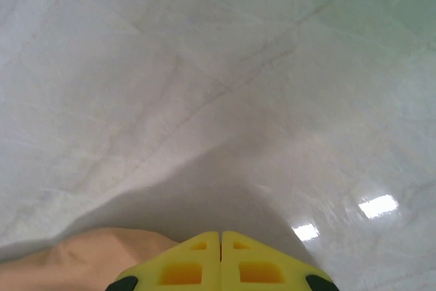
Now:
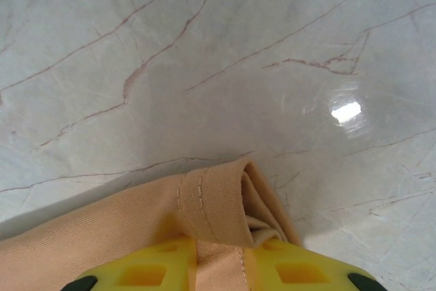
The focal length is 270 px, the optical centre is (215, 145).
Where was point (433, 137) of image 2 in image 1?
out of view
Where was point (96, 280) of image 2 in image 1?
on the gripper
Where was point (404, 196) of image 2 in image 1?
out of view
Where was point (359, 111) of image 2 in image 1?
out of view
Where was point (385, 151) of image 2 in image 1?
out of view
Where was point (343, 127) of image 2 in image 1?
out of view
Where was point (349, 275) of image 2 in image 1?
on the gripper
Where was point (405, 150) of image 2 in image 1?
out of view
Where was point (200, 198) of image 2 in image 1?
out of view
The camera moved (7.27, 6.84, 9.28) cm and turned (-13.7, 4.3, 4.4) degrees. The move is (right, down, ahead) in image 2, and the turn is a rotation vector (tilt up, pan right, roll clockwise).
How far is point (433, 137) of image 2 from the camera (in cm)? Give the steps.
Match in image 1: out of view, so can't triangulate
Depth by eye ≈ 7.2 cm
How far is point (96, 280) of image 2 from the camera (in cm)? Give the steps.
Match in image 1: it moves with the camera, so can't triangulate
Depth by eye ≈ 6.2 cm
